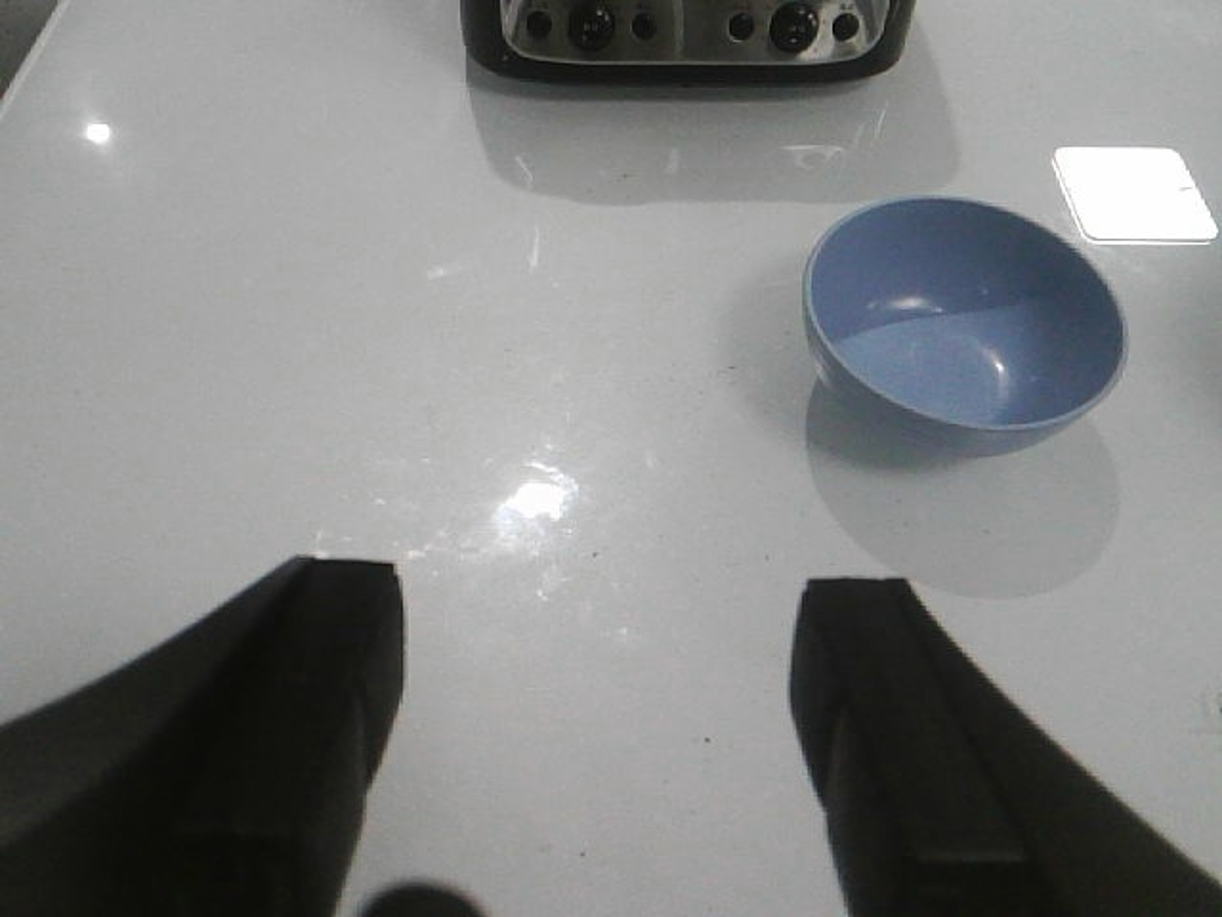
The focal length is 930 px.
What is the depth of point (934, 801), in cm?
7.8
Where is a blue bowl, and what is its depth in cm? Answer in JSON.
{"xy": [961, 329], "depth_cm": 45.9}
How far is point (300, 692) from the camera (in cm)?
9.0
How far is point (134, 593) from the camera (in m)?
0.380
